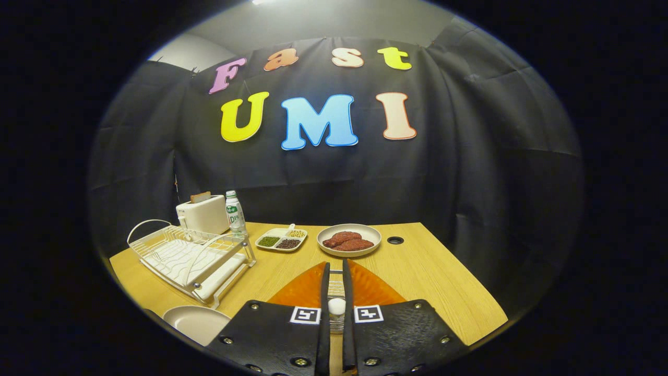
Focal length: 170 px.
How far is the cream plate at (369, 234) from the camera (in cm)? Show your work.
Real size ≈ 20.1 cm
Opposite edges: (317, 240), (380, 240)
Apparent size = 380 - 317 = 63 px
Distance from the camera = focal length * real size / apparent size = 170 * 20.1 / 63 = 54.2 cm
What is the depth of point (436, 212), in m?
0.77
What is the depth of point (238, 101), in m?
0.71
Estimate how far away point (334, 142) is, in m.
0.75
